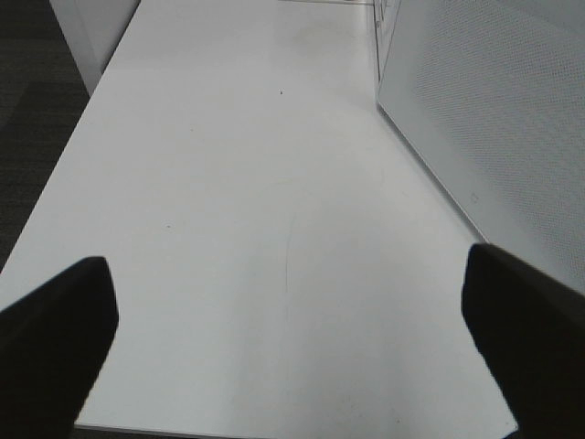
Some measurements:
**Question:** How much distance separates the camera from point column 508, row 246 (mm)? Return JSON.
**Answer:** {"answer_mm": 389}

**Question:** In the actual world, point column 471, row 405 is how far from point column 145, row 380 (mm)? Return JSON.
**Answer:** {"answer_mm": 245}

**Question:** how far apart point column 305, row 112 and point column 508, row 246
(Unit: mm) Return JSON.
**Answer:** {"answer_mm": 270}

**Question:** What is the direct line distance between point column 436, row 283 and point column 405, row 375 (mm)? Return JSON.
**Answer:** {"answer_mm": 89}

